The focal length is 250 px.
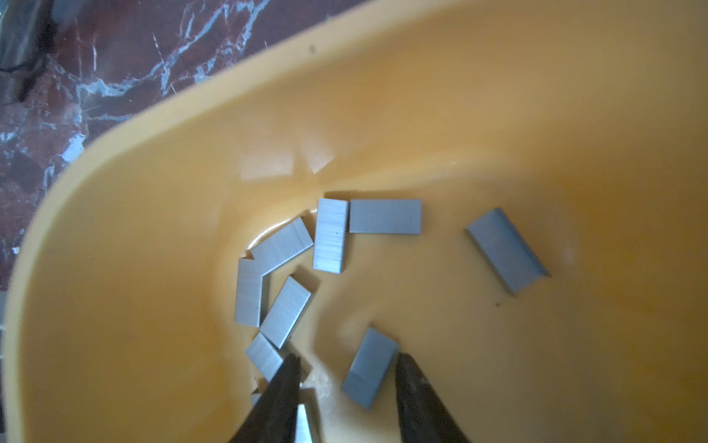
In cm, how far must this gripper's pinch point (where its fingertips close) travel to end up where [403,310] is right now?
3.1

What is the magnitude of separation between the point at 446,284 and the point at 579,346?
44 mm

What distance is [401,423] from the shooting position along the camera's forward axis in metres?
0.086

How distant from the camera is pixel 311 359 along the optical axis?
0.106m

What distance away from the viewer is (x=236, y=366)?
11.1 centimetres

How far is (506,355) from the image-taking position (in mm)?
88

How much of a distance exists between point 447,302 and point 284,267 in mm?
68

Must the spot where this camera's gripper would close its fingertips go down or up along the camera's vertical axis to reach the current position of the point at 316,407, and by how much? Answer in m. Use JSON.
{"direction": "down", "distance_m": 0.022}

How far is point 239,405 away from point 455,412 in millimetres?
89

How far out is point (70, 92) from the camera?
15.2cm

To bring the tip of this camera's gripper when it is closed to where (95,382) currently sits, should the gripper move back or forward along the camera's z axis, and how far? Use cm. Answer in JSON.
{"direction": "back", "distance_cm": 2.4}

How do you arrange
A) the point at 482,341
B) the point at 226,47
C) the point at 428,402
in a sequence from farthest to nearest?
the point at 226,47
the point at 482,341
the point at 428,402

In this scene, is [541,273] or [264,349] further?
[264,349]

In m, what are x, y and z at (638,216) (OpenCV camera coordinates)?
(0.073, -0.002, 0.062)

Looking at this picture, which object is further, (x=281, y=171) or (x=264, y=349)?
(x=264, y=349)

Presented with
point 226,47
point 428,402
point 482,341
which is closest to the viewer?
point 428,402

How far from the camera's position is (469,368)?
9.1 cm

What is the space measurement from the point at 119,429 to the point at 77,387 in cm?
1.8

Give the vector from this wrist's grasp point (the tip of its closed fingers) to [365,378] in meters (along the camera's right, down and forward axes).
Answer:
(0.009, 0.007, 0.004)

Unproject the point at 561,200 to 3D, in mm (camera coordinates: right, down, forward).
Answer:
(70, -7, 81)

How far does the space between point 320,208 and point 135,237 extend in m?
0.059

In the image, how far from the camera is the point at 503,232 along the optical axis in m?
0.087

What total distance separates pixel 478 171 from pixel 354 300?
6.6cm

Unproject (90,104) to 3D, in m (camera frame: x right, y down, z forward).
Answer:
(-0.151, -0.066, 0.148)

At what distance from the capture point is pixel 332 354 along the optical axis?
105 millimetres

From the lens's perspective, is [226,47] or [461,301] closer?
[461,301]

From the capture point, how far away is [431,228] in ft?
0.313
